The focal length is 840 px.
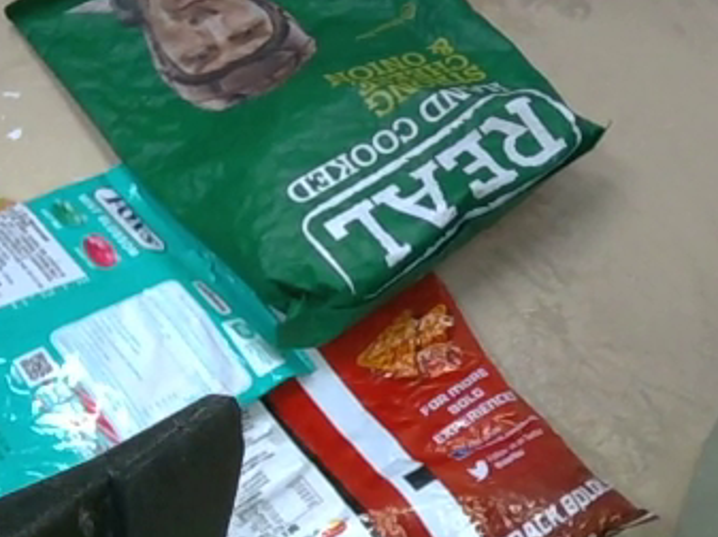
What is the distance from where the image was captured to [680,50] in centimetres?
47.8

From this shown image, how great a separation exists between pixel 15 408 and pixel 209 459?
21.7 cm

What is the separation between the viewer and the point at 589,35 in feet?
1.57

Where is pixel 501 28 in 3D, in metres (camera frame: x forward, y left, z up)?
(0.475, -0.081, 0.136)

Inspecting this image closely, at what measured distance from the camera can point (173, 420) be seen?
0.437ft

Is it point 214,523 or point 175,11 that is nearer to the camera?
point 214,523

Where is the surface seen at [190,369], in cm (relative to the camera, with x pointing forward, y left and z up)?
(35.7, 6.8, -4.2)

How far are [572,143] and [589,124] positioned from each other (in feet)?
0.06

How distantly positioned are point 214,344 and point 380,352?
0.07 meters

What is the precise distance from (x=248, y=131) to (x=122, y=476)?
1.017ft

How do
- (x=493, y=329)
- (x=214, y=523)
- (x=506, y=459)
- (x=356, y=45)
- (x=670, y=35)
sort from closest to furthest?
(x=214, y=523), (x=506, y=459), (x=493, y=329), (x=356, y=45), (x=670, y=35)

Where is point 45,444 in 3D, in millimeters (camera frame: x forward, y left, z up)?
(325, 114, -65)

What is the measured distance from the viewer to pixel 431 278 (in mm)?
401

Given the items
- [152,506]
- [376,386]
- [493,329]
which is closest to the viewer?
[152,506]

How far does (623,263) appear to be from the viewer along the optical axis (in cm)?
42.5

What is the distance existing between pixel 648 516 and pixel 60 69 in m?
0.35

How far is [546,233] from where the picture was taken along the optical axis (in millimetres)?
429

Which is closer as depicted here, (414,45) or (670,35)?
(414,45)

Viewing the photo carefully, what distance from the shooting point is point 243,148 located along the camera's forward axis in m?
0.40

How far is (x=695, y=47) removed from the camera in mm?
480

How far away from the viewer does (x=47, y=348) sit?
0.34 metres

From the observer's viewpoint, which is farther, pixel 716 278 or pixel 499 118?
pixel 716 278

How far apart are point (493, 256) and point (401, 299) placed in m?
0.06
